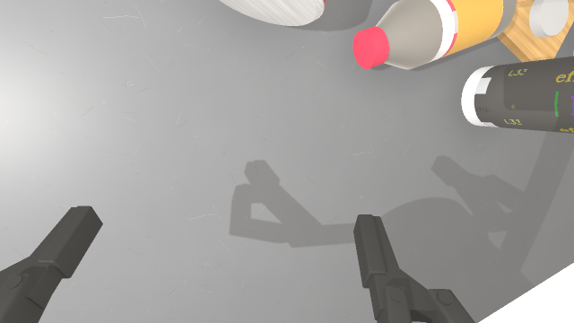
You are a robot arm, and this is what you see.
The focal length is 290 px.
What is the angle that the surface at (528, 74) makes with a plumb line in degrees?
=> Around 0 deg
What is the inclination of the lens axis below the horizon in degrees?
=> Around 68 deg
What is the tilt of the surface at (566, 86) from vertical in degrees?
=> Around 0 deg
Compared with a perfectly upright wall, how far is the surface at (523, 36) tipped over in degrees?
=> Around 90 deg
